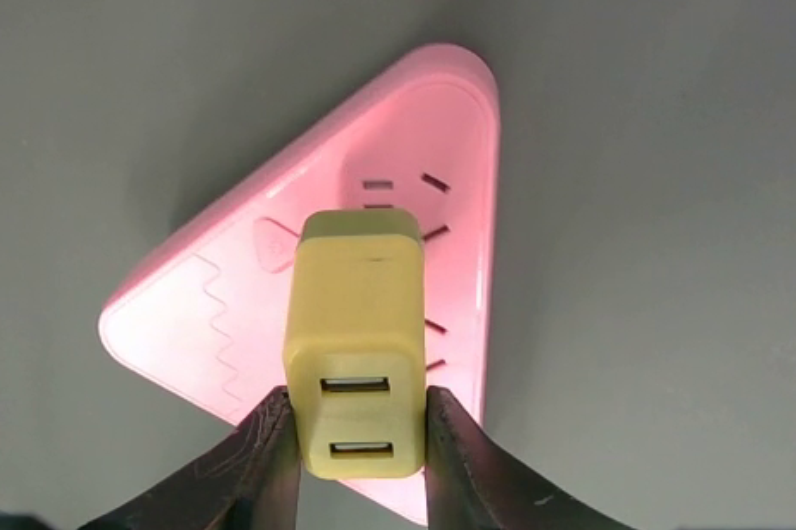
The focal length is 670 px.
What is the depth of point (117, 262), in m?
0.260
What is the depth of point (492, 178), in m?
0.167
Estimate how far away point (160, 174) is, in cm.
23.1
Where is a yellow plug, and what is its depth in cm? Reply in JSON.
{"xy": [355, 339], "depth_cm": 12.3}
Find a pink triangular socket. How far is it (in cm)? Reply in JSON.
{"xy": [195, 322], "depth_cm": 19.7}
